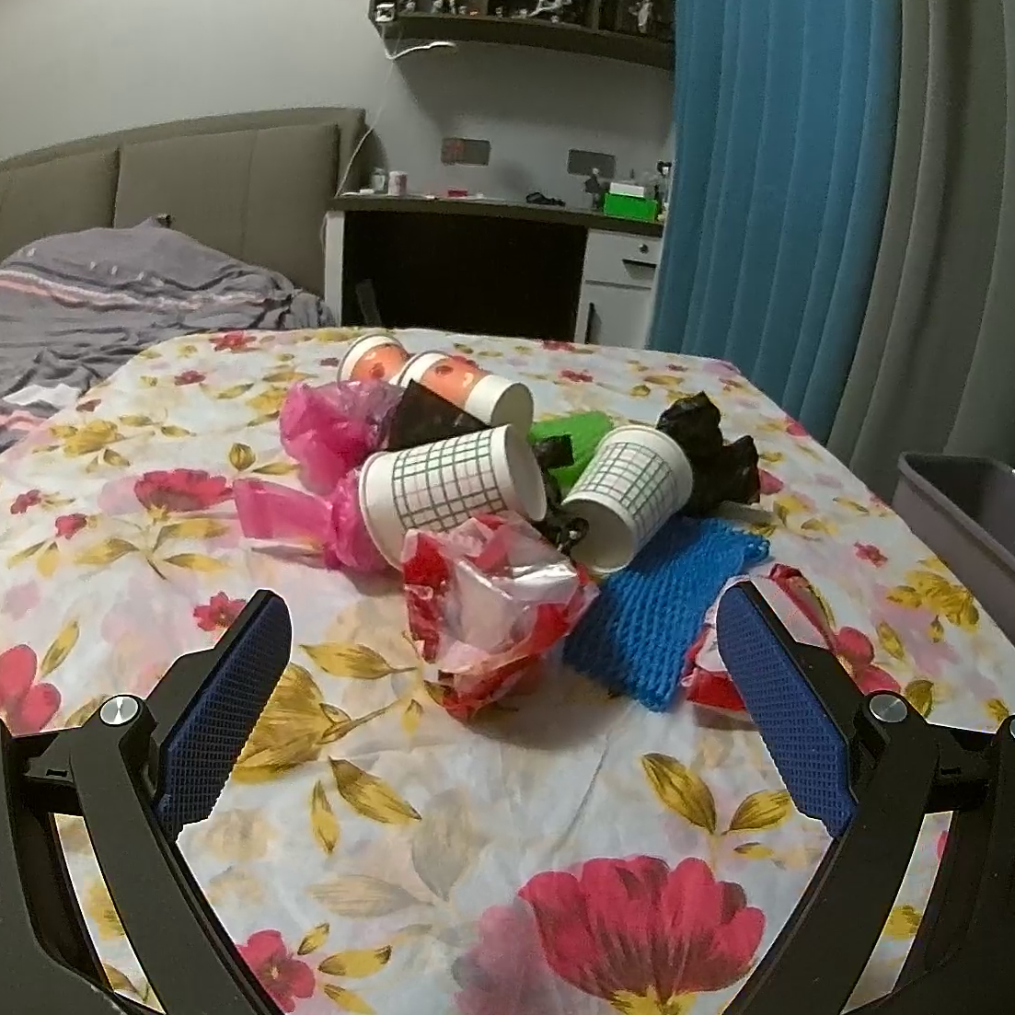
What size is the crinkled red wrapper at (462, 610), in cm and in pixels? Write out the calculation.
Actual size ≈ 6.8 cm
Edges: (419, 654), (538, 535)
Apparent size = sqrt((538 - 419)^2 + (654 - 535)^2) = 168 px
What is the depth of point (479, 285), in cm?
167.3
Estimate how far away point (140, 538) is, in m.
0.287
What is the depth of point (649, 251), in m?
1.453
